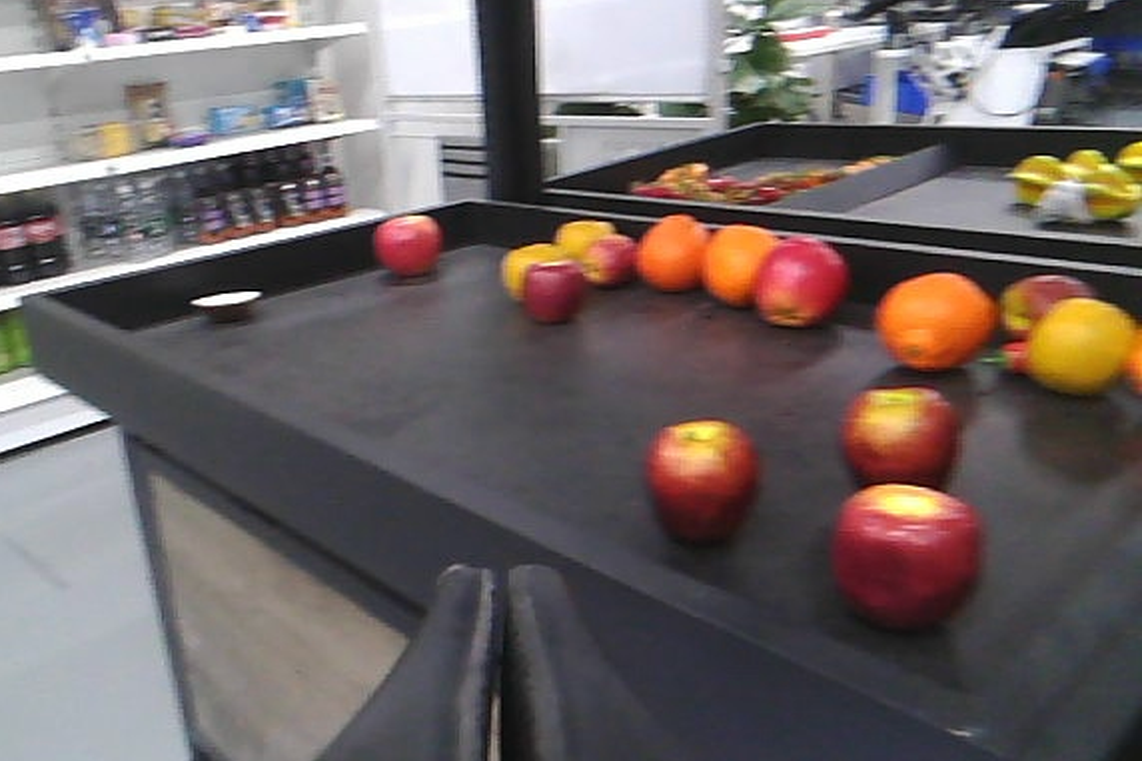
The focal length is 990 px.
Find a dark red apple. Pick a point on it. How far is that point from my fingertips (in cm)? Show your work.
Where the fingertips would meet: at (498, 642), depth ≈ 12.0 cm
Dark red apple: at (408, 240), depth ≈ 142.9 cm
Ahead = object depth - fingertip depth = 142.9 - 12.0 = 130.9 cm
Right of the fingertips ≈ -12.9 cm
Down from the fingertips ≈ -25.5 cm
Total distance = sqrt(ahead^2 + right^2 + down^2) = sqrt(130.9^2 + (-12.9)^2 + (-25.5)^2) = 134.0 cm
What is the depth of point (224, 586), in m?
1.163
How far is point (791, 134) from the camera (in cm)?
211.0
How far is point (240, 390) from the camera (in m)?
0.848
